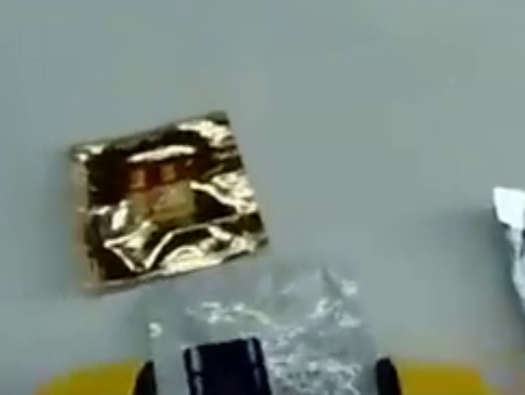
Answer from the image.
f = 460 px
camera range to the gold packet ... 16 cm
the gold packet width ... 6 cm
